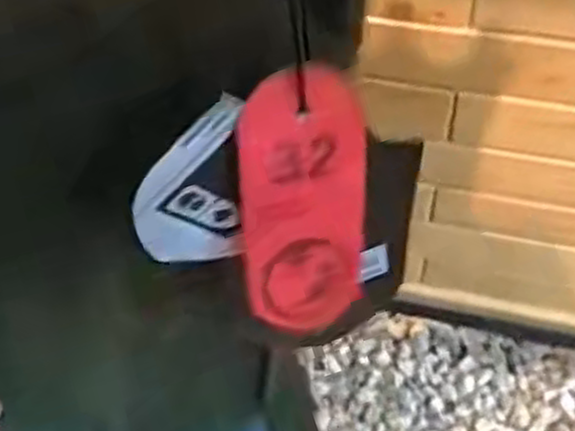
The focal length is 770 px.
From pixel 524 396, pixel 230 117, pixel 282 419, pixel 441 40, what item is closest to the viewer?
pixel 230 117

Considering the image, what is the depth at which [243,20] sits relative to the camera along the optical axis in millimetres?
219

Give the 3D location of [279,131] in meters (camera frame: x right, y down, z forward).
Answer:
(-0.002, -0.020, 0.183)

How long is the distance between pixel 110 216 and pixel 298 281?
0.212m

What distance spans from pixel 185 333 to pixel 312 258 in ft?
0.959

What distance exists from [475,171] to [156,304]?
1.399ft

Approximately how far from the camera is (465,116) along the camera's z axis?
28.76 inches

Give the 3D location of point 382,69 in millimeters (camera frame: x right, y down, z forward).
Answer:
(86, -132, 704)

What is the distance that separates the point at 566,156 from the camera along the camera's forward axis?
743mm

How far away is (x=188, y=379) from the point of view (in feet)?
1.624

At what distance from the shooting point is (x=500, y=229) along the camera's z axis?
842 mm

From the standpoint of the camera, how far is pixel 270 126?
182mm

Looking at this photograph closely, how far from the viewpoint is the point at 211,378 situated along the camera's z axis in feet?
1.639

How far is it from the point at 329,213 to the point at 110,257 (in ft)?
0.830

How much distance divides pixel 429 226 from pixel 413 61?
0.788 ft

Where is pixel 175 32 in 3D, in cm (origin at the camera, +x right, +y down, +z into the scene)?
(-3.1, -5.0, 21.2)

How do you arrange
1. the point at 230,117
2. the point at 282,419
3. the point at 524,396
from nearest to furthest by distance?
the point at 230,117 → the point at 282,419 → the point at 524,396

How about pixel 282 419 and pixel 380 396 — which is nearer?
pixel 282 419

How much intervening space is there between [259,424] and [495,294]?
0.498 meters

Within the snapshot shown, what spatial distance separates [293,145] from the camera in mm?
186

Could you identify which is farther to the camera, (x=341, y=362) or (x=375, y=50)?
(x=341, y=362)

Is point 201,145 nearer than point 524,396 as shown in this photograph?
Yes

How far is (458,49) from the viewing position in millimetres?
669
